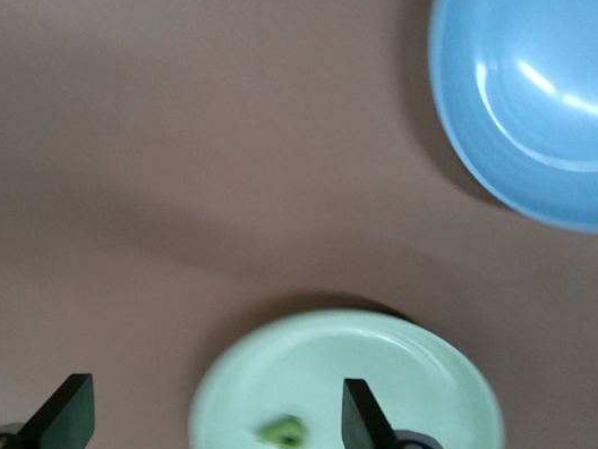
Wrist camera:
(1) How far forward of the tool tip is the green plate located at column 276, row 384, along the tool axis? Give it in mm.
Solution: 120 mm.
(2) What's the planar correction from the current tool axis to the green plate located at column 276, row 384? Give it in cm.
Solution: 3.0 cm right, 4.8 cm down.
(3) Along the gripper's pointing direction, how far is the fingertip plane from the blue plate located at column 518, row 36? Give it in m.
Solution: 0.068 m.
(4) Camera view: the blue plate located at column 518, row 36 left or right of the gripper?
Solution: Right.
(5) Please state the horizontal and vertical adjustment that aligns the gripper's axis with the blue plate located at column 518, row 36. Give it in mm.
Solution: 147 mm right, 156 mm up.
